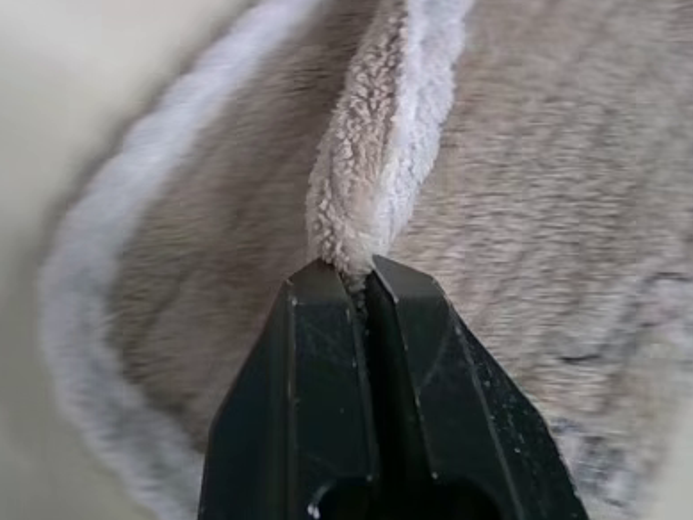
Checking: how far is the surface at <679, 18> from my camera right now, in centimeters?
about 15.4 centimeters
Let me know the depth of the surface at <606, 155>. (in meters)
about 0.139 meters
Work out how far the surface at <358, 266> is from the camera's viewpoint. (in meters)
about 0.091 meters
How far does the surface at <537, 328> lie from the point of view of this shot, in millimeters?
about 126 millimeters
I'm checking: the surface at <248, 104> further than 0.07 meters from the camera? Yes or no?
yes
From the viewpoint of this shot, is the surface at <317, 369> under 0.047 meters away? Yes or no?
no
